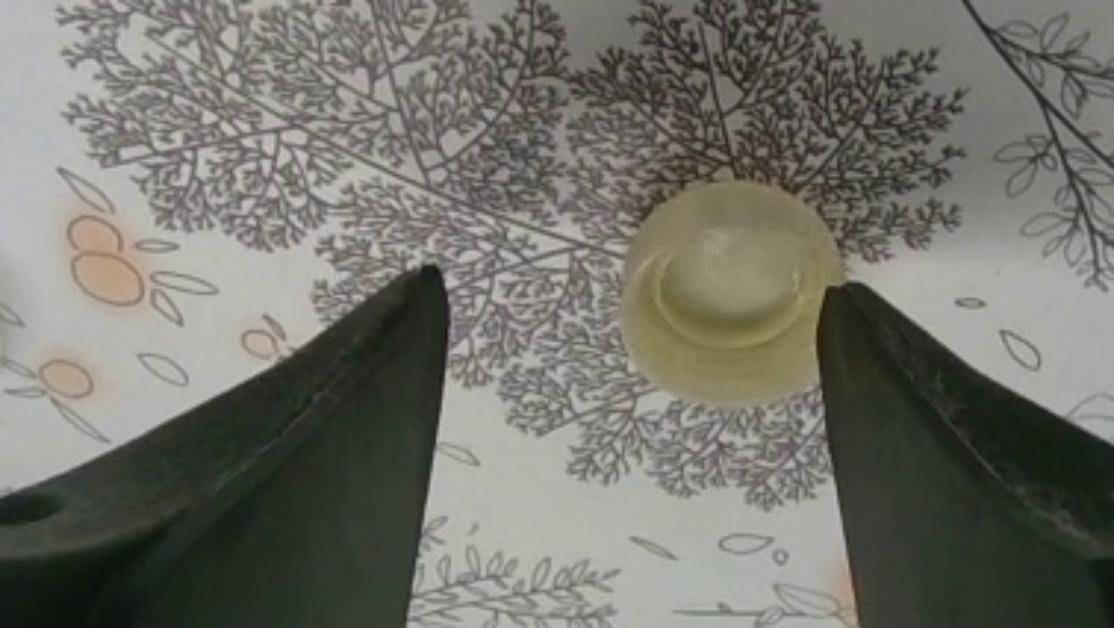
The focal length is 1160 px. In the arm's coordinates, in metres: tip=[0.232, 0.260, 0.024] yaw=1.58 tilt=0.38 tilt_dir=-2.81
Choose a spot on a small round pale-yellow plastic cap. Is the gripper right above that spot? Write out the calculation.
Small round pale-yellow plastic cap: at (732, 290)
Going straight down, the gripper lands at: (636, 266)
Offset right in the image ≈ 0.013 m
Offset up in the image ≈ -0.002 m
Image right, in the arm's axes = (cos(yaw), sin(yaw)) = (cos(1.58), sin(1.58)) = (-0.009, 1.000)
Image up, in the arm's axes = (-sin(yaw), cos(yaw)) = (-1.000, -0.009)
Move = offset right * image right + offset up * image up = 0.013 * (-0.009, 1.000) + (-0.002) * (-1.000, -0.009) = (0.002, 0.013) m
New position = tip + move = (0.232, 0.260) + (0.002, 0.013) = (0.234, 0.273) m
Distance to move = sqrt(0.002^2 + 0.013^2) = 0.013 m
Lined up (within 0.02 m)? 0.013 < 0.02, so yes
